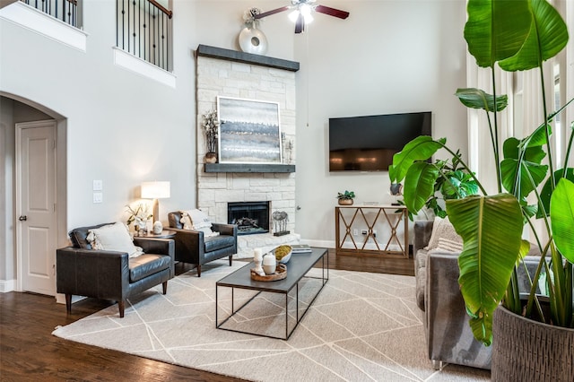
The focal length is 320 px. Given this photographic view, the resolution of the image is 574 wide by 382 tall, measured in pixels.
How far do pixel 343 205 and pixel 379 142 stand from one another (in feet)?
4.37

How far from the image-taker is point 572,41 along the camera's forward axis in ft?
7.91

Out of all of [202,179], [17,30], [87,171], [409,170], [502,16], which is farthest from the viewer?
[202,179]

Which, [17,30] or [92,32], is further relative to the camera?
[92,32]

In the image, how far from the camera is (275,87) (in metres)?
6.13

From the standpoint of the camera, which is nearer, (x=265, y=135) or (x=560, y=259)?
(x=560, y=259)

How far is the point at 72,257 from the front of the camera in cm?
311

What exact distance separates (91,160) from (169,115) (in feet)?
5.33

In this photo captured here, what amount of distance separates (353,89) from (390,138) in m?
1.19

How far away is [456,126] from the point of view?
5504 mm

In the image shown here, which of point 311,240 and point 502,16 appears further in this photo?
point 311,240

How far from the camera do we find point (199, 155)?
5.56 metres

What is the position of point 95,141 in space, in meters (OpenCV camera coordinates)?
(-2.24, -0.58, 3.76)

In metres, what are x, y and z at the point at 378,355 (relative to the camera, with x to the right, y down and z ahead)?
(0.66, 1.20, 2.34)

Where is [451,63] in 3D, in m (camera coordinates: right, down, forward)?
(2.82, -2.19, 5.50)

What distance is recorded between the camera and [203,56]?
18.3ft

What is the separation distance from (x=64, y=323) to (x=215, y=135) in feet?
11.5

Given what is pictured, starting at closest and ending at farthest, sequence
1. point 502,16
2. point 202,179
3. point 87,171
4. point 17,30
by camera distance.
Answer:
point 502,16
point 17,30
point 87,171
point 202,179

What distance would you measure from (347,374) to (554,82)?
2.87 meters

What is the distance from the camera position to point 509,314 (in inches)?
50.1

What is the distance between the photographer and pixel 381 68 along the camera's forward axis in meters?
5.88

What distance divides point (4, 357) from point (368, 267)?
4080 millimetres

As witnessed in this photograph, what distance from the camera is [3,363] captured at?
2260 millimetres
